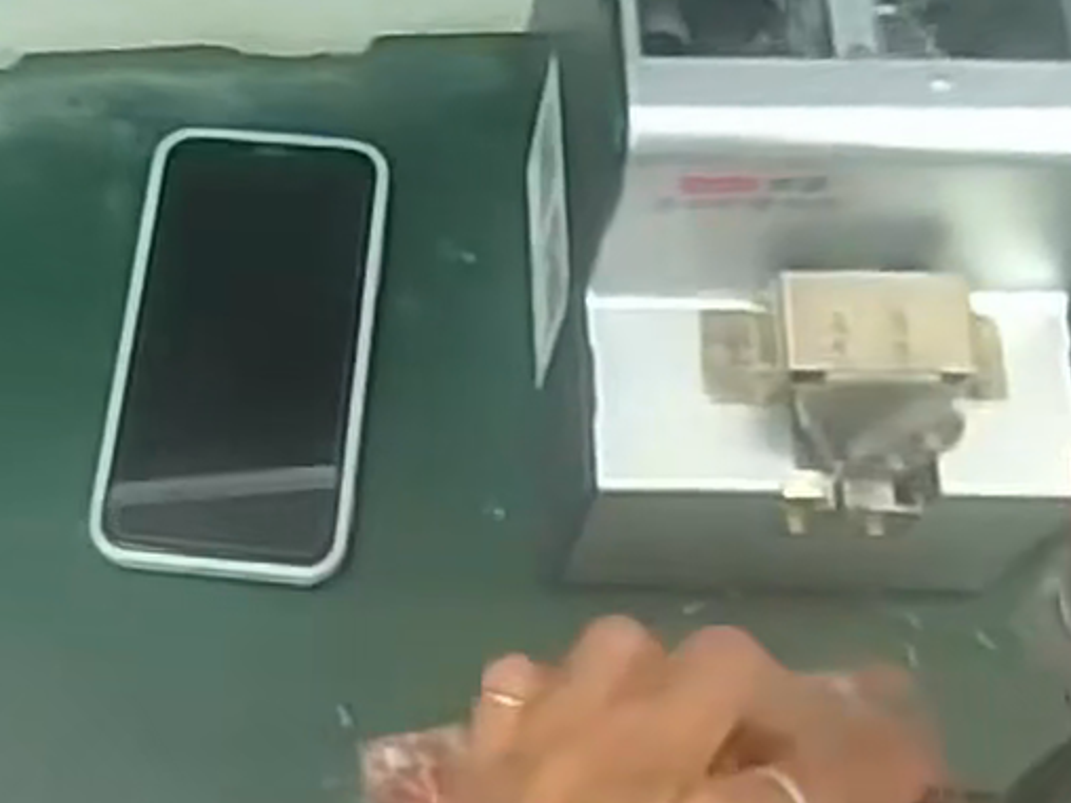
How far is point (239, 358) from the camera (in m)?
0.482
